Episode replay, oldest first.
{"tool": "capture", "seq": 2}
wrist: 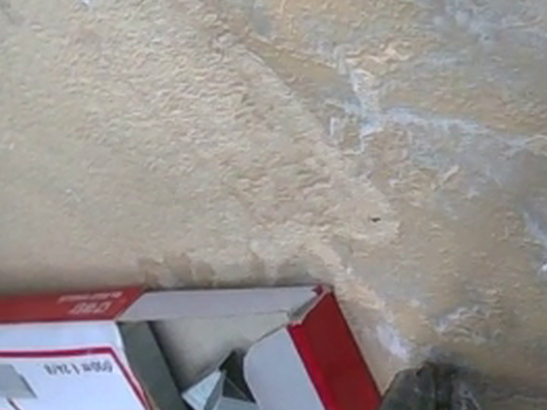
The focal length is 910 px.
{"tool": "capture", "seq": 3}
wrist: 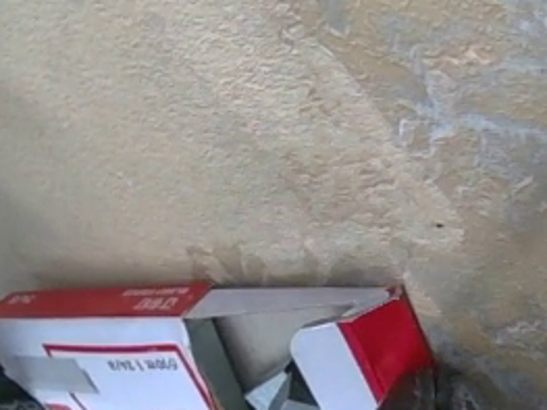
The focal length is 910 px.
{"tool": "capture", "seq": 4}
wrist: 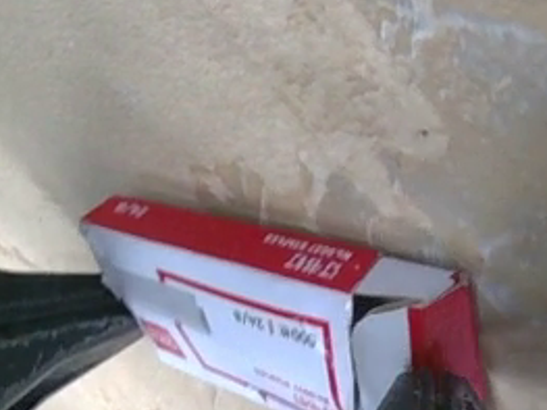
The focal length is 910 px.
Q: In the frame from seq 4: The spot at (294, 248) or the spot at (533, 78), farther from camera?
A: The spot at (294, 248).
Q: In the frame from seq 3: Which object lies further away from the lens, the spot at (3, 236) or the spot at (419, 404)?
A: The spot at (3, 236).
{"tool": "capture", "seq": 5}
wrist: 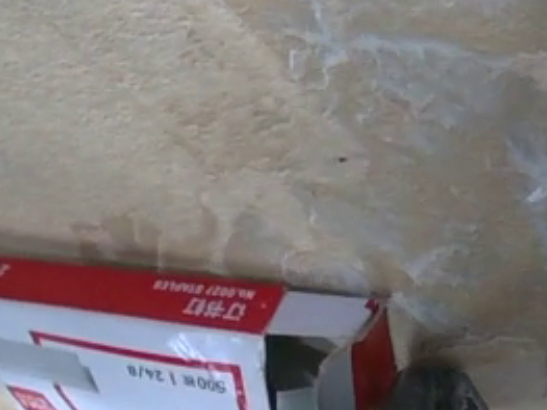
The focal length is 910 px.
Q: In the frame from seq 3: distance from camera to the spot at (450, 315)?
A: 5 inches.
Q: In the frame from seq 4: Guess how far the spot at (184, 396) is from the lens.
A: 9 inches.
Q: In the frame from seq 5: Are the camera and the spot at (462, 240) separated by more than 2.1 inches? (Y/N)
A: Y.
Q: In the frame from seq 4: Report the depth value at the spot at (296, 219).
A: 6 inches.
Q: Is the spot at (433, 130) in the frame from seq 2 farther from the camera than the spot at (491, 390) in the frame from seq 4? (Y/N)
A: N.
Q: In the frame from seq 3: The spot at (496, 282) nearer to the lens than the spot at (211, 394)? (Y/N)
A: Y.
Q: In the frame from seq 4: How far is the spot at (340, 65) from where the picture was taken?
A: 5 inches.
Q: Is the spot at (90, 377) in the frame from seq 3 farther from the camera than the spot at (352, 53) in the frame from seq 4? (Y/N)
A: Y.
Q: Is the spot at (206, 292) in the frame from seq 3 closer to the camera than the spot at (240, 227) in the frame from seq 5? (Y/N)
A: N.
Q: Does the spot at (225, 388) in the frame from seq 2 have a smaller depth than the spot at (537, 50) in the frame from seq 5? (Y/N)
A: N.
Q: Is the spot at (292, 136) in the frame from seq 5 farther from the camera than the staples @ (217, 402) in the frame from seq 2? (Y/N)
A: N.
